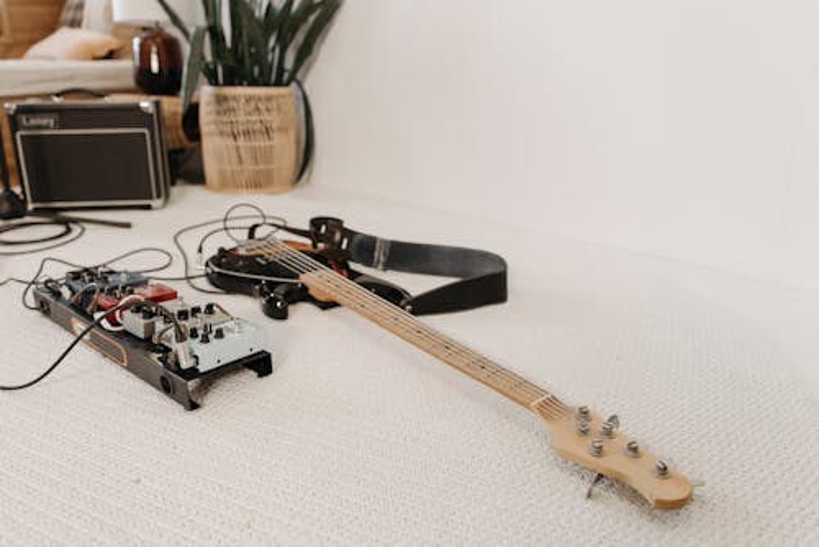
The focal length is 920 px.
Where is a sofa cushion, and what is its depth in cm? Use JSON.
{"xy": [74, 46], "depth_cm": 334.9}
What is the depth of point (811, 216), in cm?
211.1
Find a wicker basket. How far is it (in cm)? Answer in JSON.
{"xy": [249, 138], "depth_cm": 295.4}
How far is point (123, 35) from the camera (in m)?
3.579
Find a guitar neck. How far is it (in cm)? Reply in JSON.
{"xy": [426, 336], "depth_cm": 166.2}
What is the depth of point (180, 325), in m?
1.599
